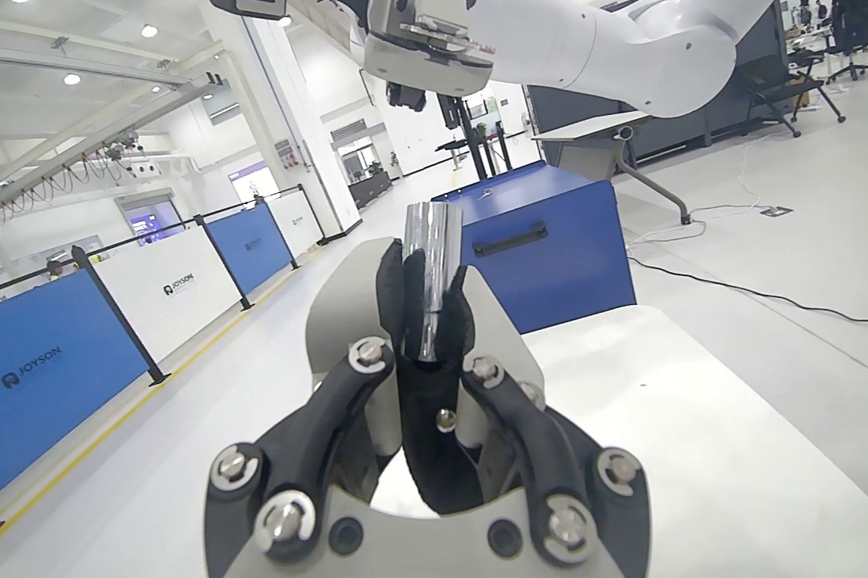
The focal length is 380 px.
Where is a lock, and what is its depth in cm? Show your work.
Pixel: (431, 232)
Opposite edges: (426, 360), (433, 201)
Size in the image = √((433 - 426)² + (360 - 201)²) = 159 px
Real size ≈ 5.2 cm
Distance from the camera = focal length × real size / size in the image = 380 × 5.2 / 159 = 12.4 cm
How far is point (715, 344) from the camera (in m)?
1.371
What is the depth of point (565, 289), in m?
0.740
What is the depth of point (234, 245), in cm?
458.0
